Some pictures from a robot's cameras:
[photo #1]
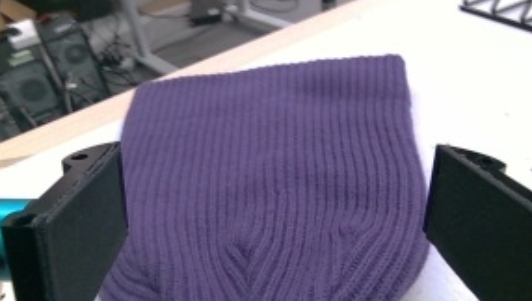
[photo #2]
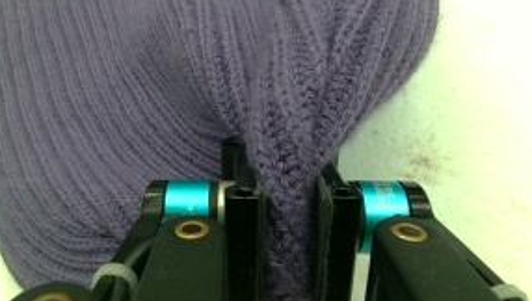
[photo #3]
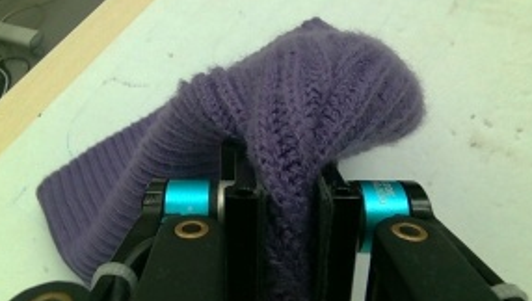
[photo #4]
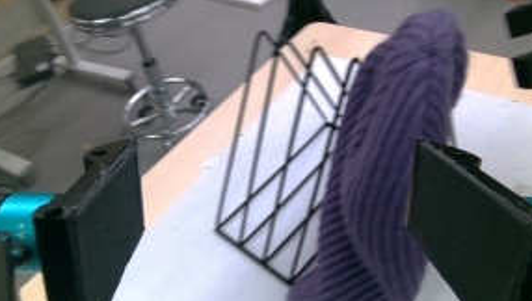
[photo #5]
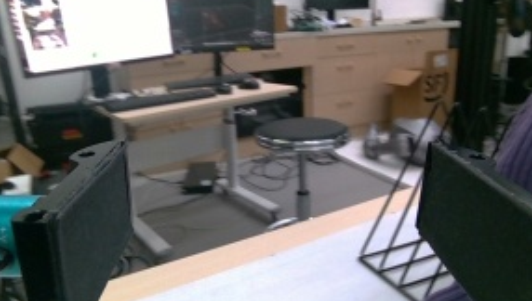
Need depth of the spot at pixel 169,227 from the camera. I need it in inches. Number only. 75.2
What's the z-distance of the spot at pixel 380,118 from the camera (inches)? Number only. 131.8
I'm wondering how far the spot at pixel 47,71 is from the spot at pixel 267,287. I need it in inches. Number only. 55.3
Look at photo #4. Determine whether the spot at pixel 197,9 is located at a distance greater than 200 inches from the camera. no
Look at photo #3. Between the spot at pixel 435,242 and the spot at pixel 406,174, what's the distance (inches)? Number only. 7.1
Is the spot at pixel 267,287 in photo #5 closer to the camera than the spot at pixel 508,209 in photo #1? no
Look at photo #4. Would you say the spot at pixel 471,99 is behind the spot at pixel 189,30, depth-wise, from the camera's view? no
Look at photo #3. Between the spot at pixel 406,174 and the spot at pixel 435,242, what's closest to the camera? spot at pixel 435,242
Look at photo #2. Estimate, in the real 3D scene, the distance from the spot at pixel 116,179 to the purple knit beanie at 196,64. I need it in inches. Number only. 1.9
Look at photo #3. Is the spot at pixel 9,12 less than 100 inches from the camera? yes
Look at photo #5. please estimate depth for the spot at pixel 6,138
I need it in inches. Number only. 102.8
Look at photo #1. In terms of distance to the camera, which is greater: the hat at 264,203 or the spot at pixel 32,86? spot at pixel 32,86
